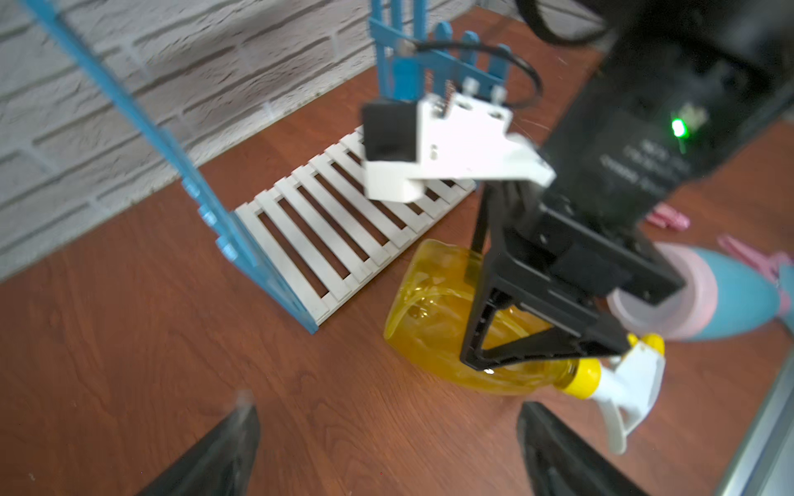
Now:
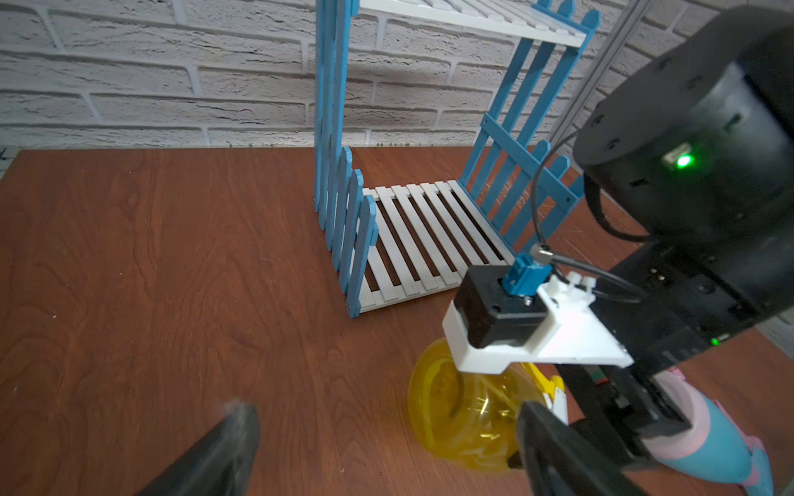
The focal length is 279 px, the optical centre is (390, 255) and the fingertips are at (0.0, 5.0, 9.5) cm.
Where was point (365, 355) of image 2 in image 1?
[339, 366]
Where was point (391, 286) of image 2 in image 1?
[340, 282]
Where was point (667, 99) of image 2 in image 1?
out of view
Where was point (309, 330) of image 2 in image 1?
[274, 368]
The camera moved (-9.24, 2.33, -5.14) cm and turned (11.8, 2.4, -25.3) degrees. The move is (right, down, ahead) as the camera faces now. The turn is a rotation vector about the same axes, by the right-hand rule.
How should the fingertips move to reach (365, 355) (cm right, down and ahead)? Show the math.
In image 1: (339, 366)
Lens distortion: small
Without the rotation = (339, 366) rotated by (-11.8, -2.4, 25.3) degrees = (260, 399)
Parallax in x = 260 - 365 = -105 px
Pixels from centre = 260 - 390 = -130 px
Depth = (focal length × move right - pixels from centre × move ahead) / parallax = (279 × (-9.24) - (-130) × (-5.14)) / (-105) = (-2577.96 - 668.2) / (-105) = -3246.16 / (-105) = 30.9 cm
Right of the camera ≈ -2.8 cm
Down from the camera ≈ 10.3 cm
From the fingertips = (right, down, depth) - fingertips = (-2.8, 10.3, 30.9) - (0.0, 5.0, 9.5) = (-2.8, 5.3, 21.4) cm
Between the fingers? no
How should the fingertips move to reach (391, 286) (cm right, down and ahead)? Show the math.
In image 1: (340, 282)
Lens distortion: small
Without the rotation = (340, 282) rotated by (-11.8, -2.4, 25.3) degrees = (306, 312)
Parallax in x = 306 - 391 = -85 px
Pixels from centre = 306 - 390 = -84 px
Depth = (focal length × move right - pixels from centre × move ahead) / parallax = (279 × (-9.24) - (-84) × (-5.14)) / (-85) = (-2577.96 - 431.76) / (-85) = -3009.72 / (-85) = 35.4 cm
Right of the camera ≈ 0.0 cm
Down from the camera ≈ 3.7 cm
From the fingertips = (right, down, depth) - fingertips = (0.0, 3.7, 35.4) - (0.0, 5.0, 9.5) = (0.0, -1.3, 25.9) cm
Between the fingers? no
